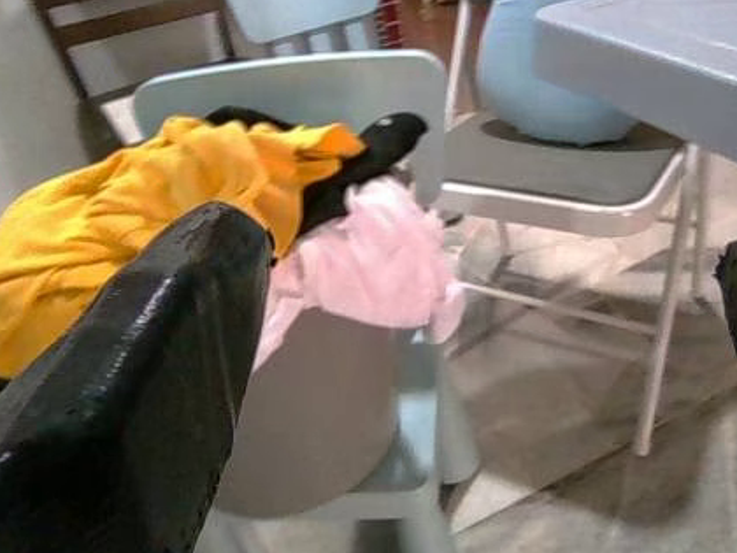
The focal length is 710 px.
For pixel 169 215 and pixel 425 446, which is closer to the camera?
pixel 169 215

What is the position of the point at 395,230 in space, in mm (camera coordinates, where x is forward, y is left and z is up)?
(576, -23, 37)

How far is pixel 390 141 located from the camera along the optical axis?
2.132 ft

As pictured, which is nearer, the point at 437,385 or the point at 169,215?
the point at 169,215

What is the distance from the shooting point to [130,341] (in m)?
0.069

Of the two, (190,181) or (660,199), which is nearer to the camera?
(190,181)

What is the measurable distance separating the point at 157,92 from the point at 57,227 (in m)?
0.333

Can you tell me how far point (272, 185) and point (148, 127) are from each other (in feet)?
1.349

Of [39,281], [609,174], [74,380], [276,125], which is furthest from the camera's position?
[609,174]

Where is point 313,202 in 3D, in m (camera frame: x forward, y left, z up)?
(0.553, 0.041, 0.057)

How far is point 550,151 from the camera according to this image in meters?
1.014

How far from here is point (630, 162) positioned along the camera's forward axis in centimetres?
95.1

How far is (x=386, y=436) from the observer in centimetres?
77.0

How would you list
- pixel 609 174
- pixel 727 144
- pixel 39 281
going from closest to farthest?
pixel 727 144, pixel 39 281, pixel 609 174

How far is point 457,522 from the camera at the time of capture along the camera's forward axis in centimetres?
102.5

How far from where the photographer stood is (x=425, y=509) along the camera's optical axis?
0.767 m

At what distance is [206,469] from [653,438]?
111.3 centimetres

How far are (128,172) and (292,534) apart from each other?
2.174 ft

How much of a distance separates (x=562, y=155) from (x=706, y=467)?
50.2 centimetres

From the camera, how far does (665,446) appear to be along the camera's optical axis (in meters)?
1.054

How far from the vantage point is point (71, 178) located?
2.032 feet

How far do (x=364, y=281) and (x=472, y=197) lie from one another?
1.457 ft

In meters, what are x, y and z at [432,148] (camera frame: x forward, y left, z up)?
(0.821, -0.075, 0.148)
